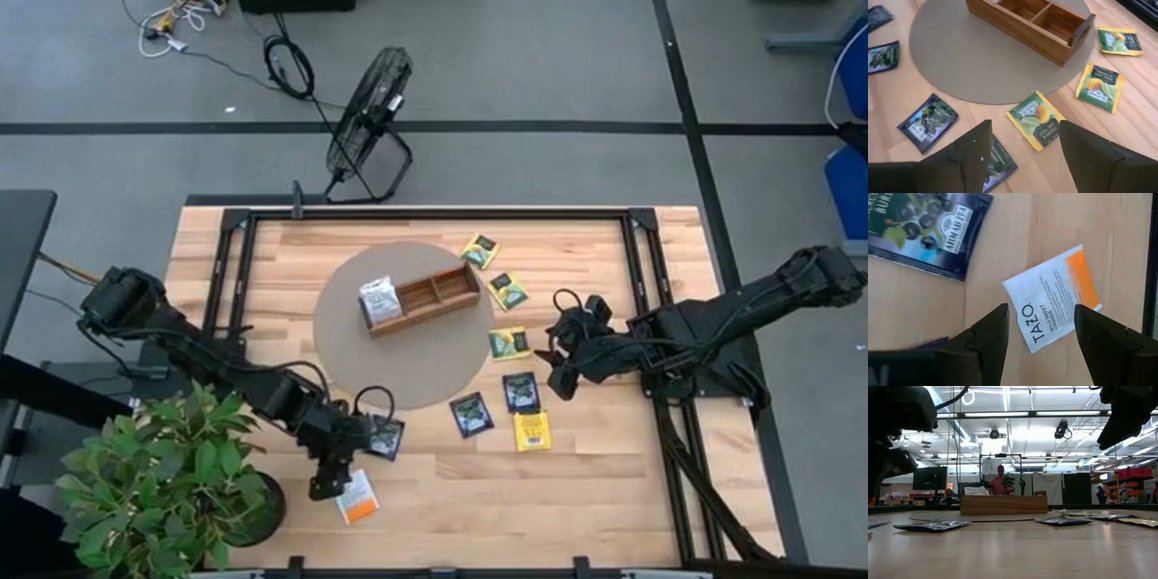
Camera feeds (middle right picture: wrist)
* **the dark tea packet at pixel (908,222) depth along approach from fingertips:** 25 mm
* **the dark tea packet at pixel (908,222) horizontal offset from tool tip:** left 81 mm
